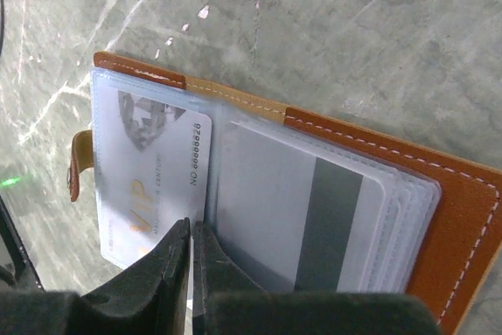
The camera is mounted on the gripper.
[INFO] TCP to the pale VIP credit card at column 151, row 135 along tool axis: 2.5 cm
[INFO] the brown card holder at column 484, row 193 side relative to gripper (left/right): right
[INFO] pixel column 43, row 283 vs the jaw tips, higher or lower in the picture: lower
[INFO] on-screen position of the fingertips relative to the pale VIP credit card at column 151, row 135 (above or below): below
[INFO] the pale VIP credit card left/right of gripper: left
